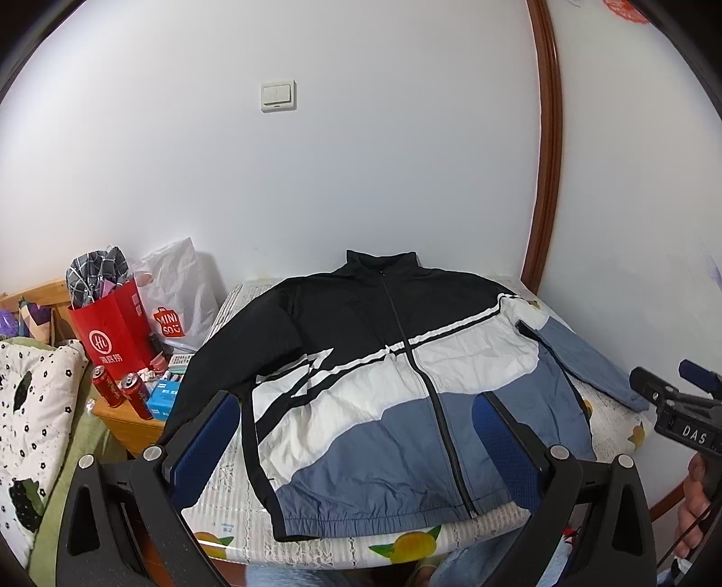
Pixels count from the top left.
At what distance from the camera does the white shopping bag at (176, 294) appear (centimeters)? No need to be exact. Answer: 63 centimeters
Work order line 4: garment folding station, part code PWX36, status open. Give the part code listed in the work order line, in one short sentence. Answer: The part code is PWX36.
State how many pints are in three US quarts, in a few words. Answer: Six US pints
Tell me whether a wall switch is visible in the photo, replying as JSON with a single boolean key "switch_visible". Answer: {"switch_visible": true}
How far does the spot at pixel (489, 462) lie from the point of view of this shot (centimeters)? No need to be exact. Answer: 29 centimeters
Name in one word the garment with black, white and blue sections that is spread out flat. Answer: Jacket
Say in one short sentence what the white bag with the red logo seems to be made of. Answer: It seems to be made of thin plastic.
